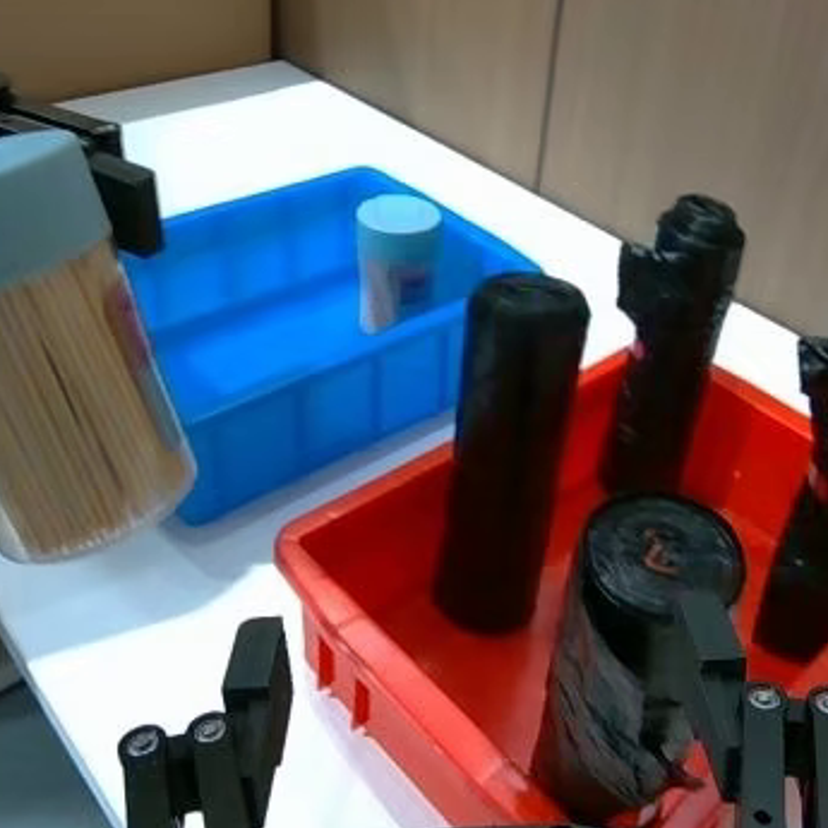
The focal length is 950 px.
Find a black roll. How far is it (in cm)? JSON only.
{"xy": [529, 318], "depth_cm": 32.7}
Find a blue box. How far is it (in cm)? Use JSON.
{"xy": [279, 382], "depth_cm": 43.7}
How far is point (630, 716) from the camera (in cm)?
22.8
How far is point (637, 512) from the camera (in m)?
0.255
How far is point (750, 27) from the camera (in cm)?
59.1
